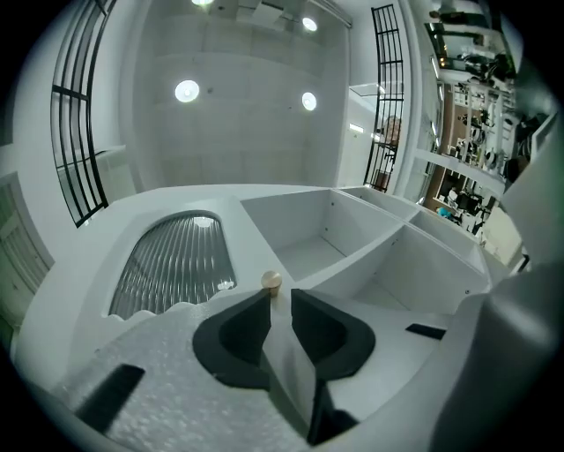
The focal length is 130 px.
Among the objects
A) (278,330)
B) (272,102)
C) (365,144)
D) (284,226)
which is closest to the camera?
(278,330)

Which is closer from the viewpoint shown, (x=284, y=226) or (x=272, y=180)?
(x=284, y=226)

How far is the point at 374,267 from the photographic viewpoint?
32.3 cm

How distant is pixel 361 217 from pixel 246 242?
417mm

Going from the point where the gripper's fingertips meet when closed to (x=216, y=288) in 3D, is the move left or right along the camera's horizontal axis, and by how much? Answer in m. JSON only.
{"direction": "left", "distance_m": 0.083}

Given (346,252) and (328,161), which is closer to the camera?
(346,252)

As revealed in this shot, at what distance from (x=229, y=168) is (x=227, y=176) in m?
0.239

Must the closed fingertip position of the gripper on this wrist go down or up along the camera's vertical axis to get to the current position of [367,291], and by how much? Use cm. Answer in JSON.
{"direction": "down", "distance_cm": 17.6}

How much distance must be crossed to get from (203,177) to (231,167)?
2.843ft

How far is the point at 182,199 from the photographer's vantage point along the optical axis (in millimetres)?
1086

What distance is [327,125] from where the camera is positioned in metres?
3.640

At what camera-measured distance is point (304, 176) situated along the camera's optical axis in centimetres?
470.0

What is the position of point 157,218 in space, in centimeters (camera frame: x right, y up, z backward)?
(-29.6, 1.4, -24.9)

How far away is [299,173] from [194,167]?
3361 mm

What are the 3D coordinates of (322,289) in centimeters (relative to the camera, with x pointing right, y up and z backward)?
(5.6, -9.1, -17.3)

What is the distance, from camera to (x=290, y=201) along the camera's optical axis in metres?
0.475

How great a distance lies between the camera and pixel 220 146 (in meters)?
3.183

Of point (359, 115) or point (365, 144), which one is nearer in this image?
point (359, 115)

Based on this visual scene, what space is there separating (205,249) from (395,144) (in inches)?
187.63

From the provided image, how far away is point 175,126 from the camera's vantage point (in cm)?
237.6

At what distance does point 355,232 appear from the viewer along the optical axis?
0.472 m

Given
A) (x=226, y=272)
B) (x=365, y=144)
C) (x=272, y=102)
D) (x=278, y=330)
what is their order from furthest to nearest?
(x=365, y=144) → (x=272, y=102) → (x=226, y=272) → (x=278, y=330)

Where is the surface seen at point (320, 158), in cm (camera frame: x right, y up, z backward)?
(133.2, 229.2, -427.5)

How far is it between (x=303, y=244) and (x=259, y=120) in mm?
4102

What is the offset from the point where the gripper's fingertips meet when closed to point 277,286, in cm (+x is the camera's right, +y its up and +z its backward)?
(-1.3, -0.7, -1.3)

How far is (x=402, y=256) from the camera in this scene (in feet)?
1.053

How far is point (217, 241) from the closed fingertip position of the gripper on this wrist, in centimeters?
15.2
